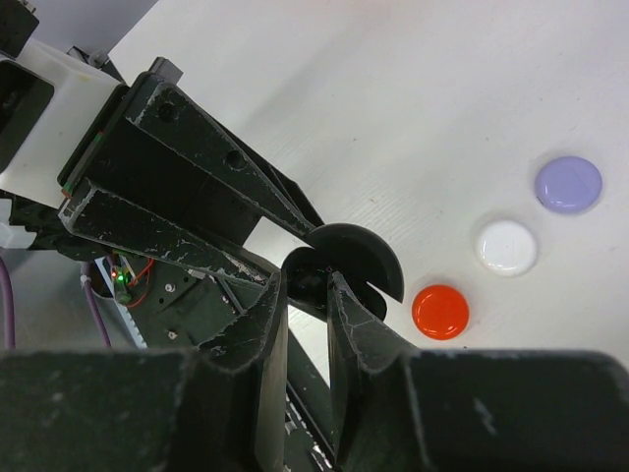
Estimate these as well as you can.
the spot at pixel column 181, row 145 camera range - 153 millimeters.
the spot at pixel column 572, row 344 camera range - 316 millimeters.
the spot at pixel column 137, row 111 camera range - 143 millimeters.
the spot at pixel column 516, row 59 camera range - 360 millimeters.
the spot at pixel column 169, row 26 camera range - 499 millimeters.
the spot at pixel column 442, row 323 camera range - 335 millimeters.
